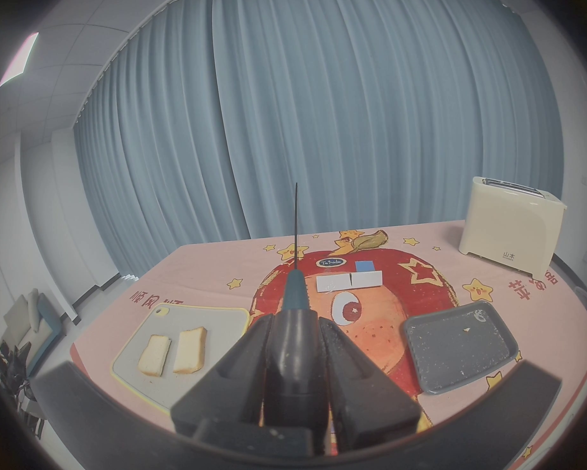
Camera distance of the surface at column 223, row 121? -> 80.6 centimetres
Do you think the surface at column 421, row 104 or the surface at column 425, row 254 is closer to the camera? -> The surface at column 425, row 254
55 centimetres: is the surface at column 368, row 174 farther than that from the camera? -> Yes
